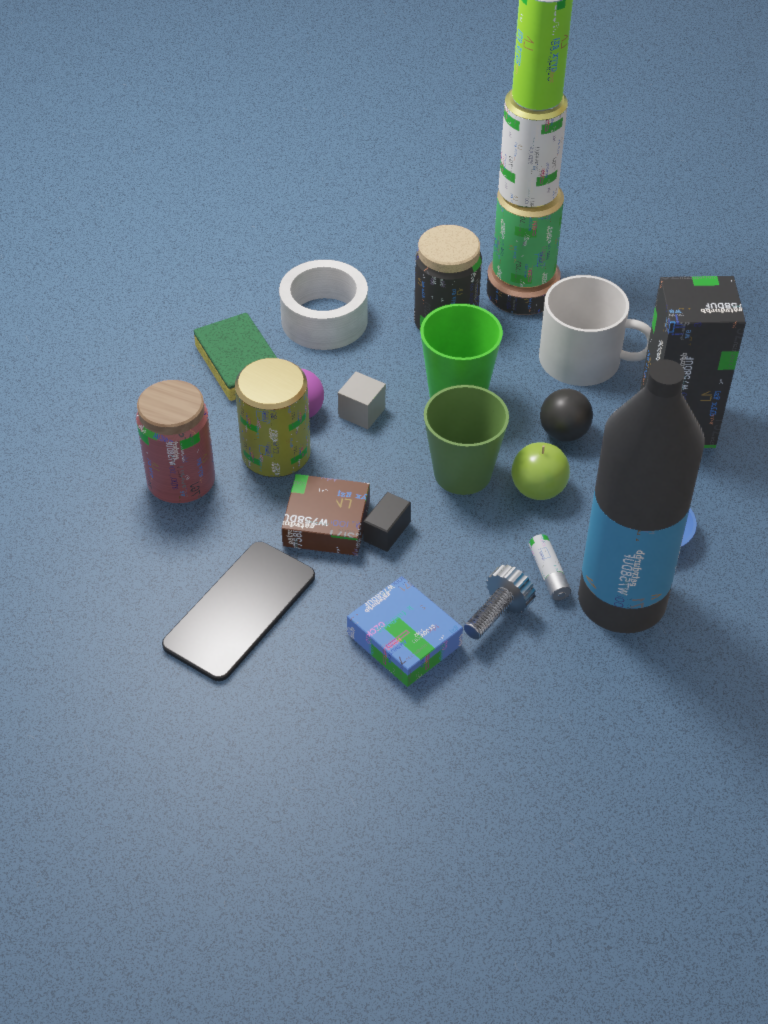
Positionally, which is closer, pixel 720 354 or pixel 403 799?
pixel 403 799

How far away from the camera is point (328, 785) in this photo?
1.41 m

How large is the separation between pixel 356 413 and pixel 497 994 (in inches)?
25.91

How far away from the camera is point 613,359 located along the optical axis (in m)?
1.73

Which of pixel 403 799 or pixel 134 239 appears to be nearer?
pixel 403 799

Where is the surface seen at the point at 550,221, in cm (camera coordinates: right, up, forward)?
(18.4, 32.1, 172.2)

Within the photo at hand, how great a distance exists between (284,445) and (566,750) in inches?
17.05

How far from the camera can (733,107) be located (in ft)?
6.83

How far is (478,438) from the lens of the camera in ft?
5.41

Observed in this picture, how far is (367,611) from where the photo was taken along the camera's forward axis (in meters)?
1.50

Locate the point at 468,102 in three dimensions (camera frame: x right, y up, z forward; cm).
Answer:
(11.3, 54.9, 208.8)

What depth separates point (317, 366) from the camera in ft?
5.76

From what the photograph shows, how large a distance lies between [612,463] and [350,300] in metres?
0.55

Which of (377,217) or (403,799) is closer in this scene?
(403,799)

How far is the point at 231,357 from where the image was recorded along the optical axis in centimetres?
173.0

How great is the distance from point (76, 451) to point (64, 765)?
391mm

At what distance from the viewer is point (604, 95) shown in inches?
82.66
